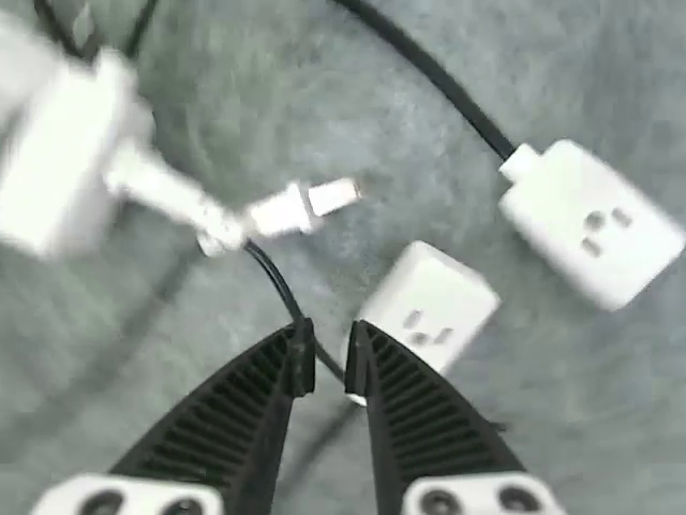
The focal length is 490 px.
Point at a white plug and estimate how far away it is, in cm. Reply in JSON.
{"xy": [580, 214], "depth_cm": 15.8}
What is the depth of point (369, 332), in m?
0.124
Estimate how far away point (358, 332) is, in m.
0.123
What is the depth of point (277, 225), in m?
0.154
